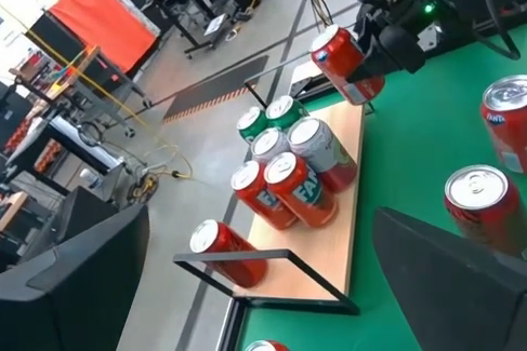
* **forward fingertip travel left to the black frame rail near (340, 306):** 28.8 centimeters
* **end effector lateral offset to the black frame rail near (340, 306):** 14.3 centimeters right
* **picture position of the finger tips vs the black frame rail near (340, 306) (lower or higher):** higher
